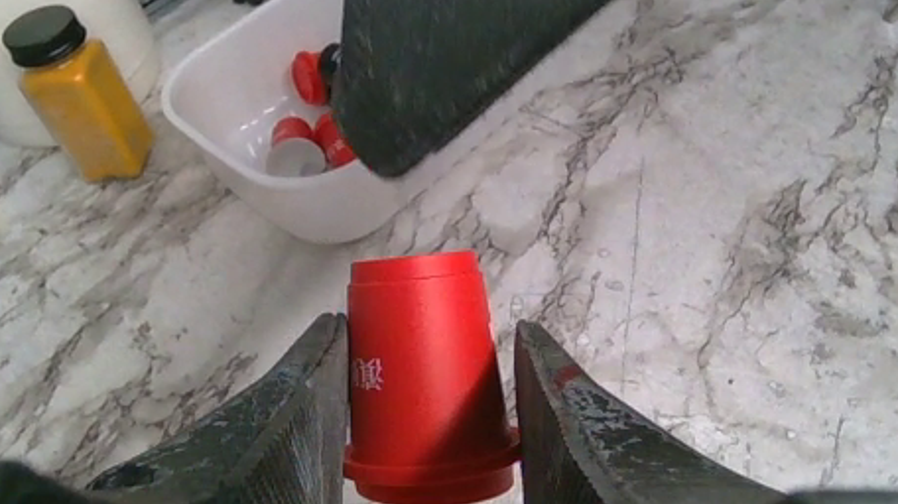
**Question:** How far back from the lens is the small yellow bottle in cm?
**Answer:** 44 cm

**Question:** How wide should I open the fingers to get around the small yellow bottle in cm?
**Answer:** 5 cm

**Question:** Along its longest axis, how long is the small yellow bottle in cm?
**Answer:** 11 cm

